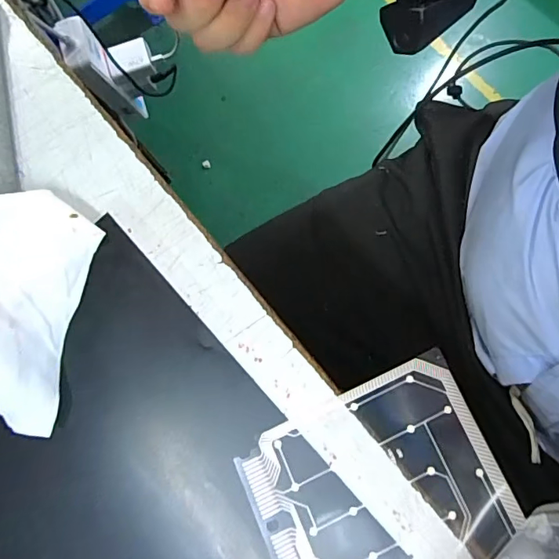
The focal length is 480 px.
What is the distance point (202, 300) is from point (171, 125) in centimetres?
96.8

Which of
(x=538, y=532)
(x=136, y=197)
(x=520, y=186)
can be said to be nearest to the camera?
(x=538, y=532)

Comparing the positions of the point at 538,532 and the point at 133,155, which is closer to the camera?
the point at 538,532

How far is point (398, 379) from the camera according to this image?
224mm

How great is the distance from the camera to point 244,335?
23.4cm

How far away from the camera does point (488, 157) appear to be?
0.39 meters

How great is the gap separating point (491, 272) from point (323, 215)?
7.28 inches

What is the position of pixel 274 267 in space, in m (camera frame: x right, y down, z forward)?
(-0.003, -0.016, 0.482)

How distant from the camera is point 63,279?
0.24 metres

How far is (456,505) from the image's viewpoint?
21.7 cm

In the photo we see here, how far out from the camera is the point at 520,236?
1.027 feet

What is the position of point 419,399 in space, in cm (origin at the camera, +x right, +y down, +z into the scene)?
(6.5, 5.3, 22.3)

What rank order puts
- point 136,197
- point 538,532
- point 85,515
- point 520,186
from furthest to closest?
point 85,515 > point 520,186 > point 136,197 > point 538,532

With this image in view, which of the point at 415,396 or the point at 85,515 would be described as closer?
the point at 415,396

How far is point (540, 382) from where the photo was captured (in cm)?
32.9

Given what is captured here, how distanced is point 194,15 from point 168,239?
0.412 feet

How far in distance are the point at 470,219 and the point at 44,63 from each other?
0.32 m

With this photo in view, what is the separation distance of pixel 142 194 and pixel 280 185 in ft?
3.20

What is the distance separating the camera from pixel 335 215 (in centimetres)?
46.6

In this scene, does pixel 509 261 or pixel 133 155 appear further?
pixel 509 261

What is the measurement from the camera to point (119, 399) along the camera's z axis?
491mm

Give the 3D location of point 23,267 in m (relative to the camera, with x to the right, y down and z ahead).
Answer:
(-0.115, -0.007, 0.225)

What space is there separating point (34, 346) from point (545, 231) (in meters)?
0.30
